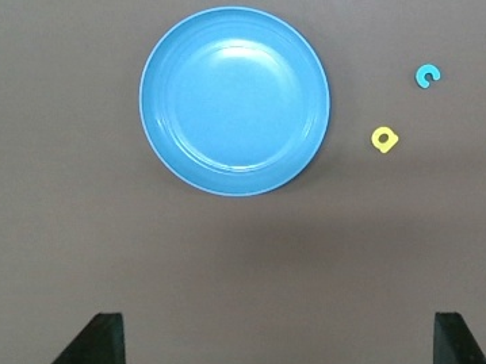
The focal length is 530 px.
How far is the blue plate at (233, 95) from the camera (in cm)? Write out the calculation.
Real span ≈ 19.8 cm
Edges: (140, 101), (329, 101)
Apparent span = 329 - 140 = 189 px
Depth = focal length · real span / apparent span = 530 · 19.8 / 189 = 55.5 cm
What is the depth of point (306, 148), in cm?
55.4
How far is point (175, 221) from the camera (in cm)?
58.8
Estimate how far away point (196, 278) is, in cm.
59.8
